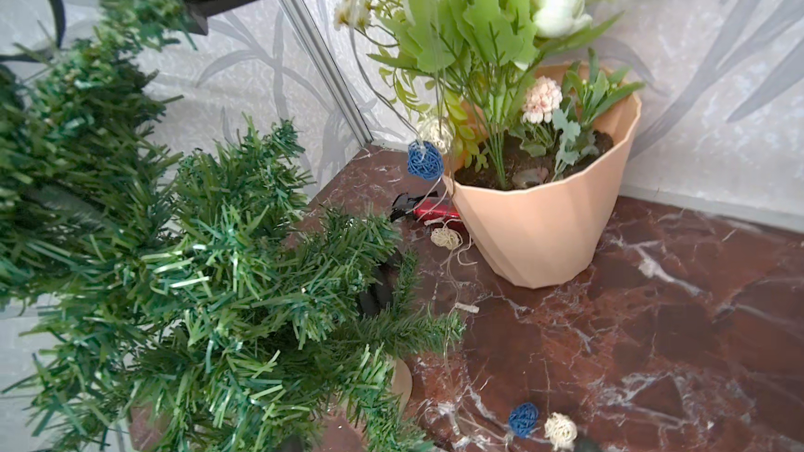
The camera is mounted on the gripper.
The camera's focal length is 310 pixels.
the potted plant at pixel (533, 126) L/R ... right
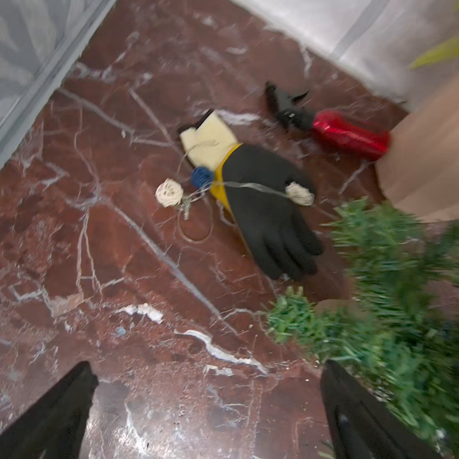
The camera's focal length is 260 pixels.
the glove at pixel (282, 243) L/R ... right
